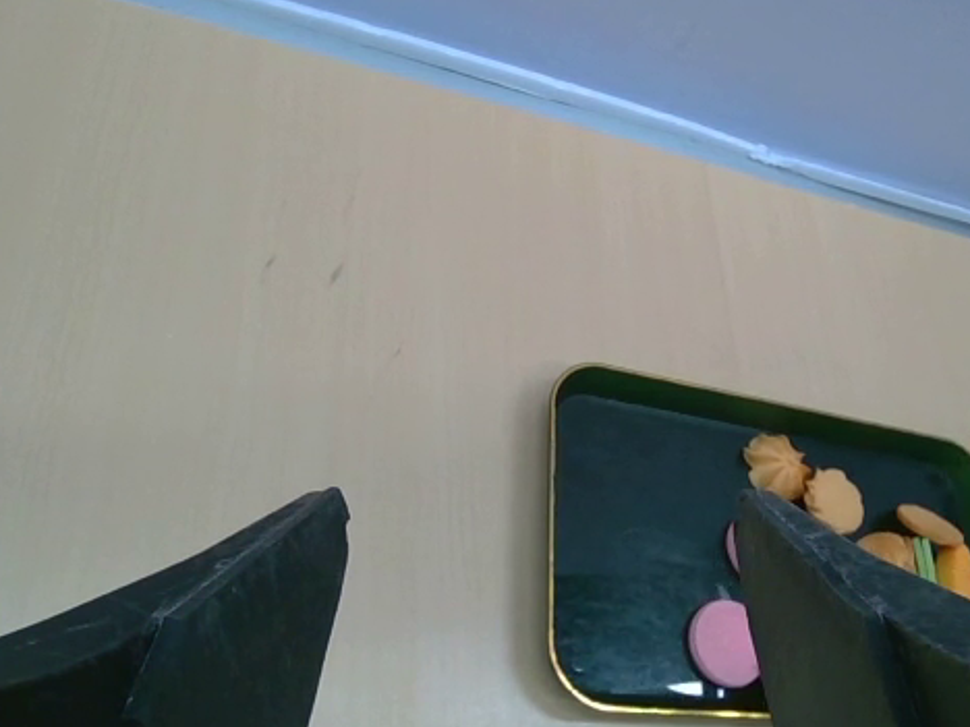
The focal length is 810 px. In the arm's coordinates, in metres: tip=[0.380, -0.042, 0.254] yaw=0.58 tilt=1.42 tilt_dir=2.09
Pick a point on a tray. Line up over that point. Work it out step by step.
Tray: pixel (629, 531)
Spot straight below the gripper: (342, 712)
Error right in the image ≈ 0.136 m
Error up in the image ≈ 0.100 m
Image right, in the arm's axes = (cos(yaw), sin(yaw)) = (cos(0.58), sin(0.58)) = (0.836, 0.548)
Image up, in the arm's axes = (-sin(yaw), cos(yaw)) = (-0.548, 0.836)
Move = error right × image right + error up × image up = 0.136 × (0.836, 0.548) + 0.100 × (-0.548, 0.836) = (0.059, 0.158) m
Target = tip + move = (0.380, -0.042) + (0.059, 0.158) = (0.439, 0.116) m
Length of the move = √(0.059² + 0.158²) = 0.169 m
Lined up before the move (within 0.02 m)? 0.169 ≥ 0.02, so no
